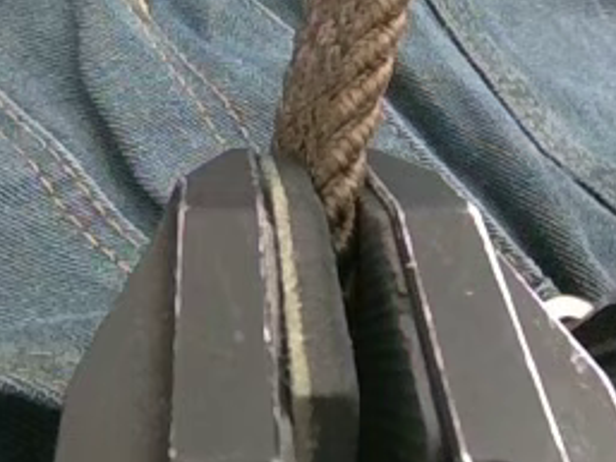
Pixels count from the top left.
Which lies at a shorter distance from the camera: the spot at 482,15 or the spot at 272,298?

the spot at 272,298

The spot at 128,379: less than 30 mm from camera? Yes or no?

no

Report the depth value at the spot at 101,226.

180 mm

Is it more than 90 mm from the camera to the spot at 128,104? Yes or no?

yes

Not the pixel distance, the real one: how far is the spot at 20,192 from the spot at 128,104?

37 mm

What depth would a depth sensor at the camera report for the spot at 20,192?

179 mm

